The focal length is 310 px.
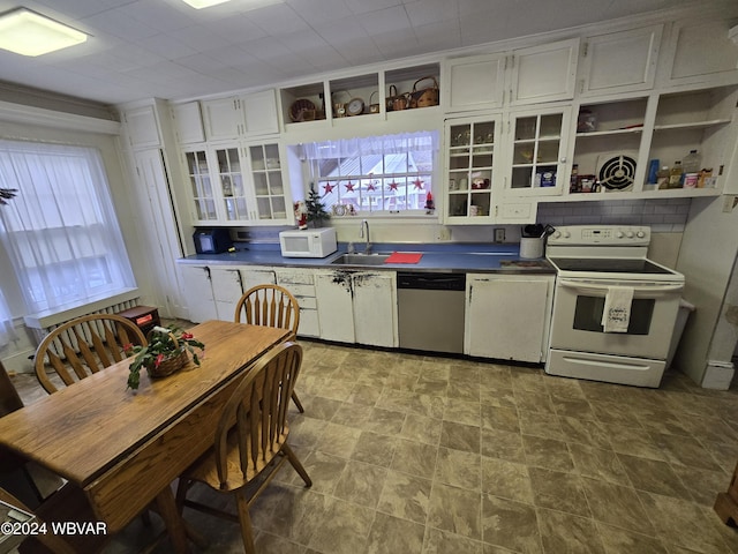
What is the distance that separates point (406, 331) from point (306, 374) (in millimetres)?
966

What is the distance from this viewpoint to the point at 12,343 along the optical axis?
2.86m

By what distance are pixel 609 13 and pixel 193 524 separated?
3.83 meters

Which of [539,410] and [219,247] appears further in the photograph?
[219,247]

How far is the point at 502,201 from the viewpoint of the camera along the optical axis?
103 inches

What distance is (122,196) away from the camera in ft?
12.0

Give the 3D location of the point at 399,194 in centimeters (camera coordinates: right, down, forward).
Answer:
(32, -86, 326)

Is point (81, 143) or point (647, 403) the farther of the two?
point (81, 143)

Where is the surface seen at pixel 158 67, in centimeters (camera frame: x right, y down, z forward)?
(-169, -168, 249)

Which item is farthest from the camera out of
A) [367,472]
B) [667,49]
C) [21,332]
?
[21,332]

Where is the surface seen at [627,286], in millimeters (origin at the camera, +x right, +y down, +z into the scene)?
(1797, 68, 2156)

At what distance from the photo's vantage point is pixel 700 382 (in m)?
2.30

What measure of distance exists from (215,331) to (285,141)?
2067mm

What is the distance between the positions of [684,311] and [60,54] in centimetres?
492

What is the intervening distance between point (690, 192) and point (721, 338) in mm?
1062

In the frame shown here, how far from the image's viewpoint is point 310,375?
2.68m

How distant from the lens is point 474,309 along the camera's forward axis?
102 inches

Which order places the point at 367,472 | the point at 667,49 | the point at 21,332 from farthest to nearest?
1. the point at 21,332
2. the point at 667,49
3. the point at 367,472

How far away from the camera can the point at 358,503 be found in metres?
1.56

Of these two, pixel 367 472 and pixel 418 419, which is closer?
pixel 367 472

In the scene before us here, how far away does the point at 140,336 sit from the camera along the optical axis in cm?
172

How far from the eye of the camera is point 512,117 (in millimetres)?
2449

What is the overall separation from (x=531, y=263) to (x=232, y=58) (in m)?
2.87
